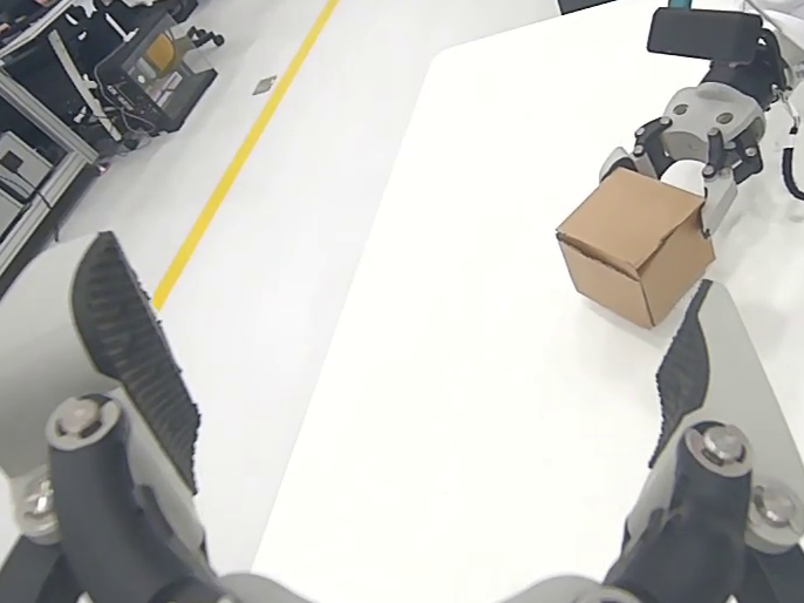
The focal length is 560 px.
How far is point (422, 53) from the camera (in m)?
2.285
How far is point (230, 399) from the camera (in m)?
1.625
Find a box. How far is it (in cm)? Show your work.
Location: (635, 249)
Endpoints: (588, 296), (685, 191)
Size in the image = sqrt((685 - 588)**2 + (296 - 191)**2) = 143 px
Actual size ~ 11.1 cm
Distance from the camera = focal length * actual size / size in the image = 560 * 11.1 / 143 = 43.5 cm
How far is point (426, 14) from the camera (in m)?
2.461
